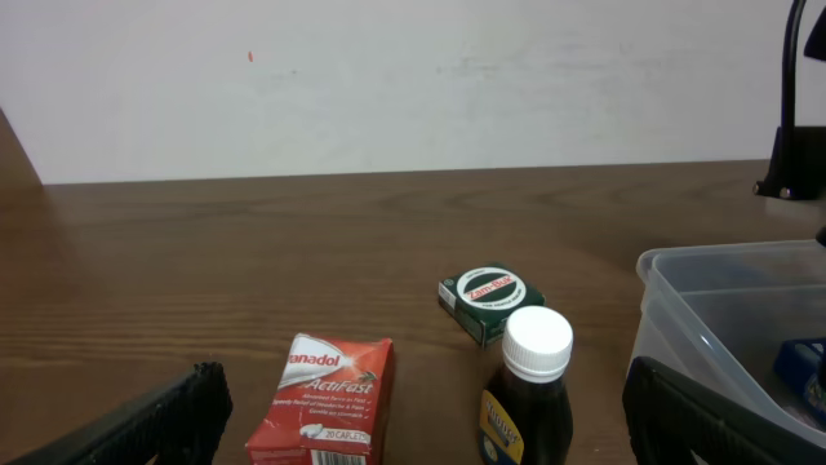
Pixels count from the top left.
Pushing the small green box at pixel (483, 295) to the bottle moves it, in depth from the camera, closer
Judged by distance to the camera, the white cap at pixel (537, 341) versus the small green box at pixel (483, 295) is closer.
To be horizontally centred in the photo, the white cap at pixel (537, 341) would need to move left.
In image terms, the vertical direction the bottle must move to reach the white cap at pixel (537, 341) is up.
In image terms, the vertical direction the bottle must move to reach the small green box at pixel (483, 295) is up.
